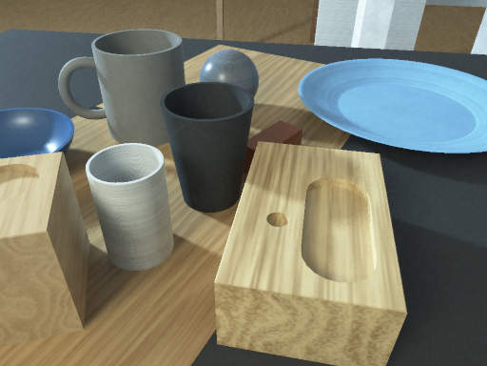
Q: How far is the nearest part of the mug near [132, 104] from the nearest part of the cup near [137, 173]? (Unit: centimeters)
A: 11.5
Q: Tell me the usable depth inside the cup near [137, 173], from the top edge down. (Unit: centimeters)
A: 6.6
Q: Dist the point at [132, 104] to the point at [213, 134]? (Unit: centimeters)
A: 13.7
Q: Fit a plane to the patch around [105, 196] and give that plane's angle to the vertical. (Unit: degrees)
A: 0
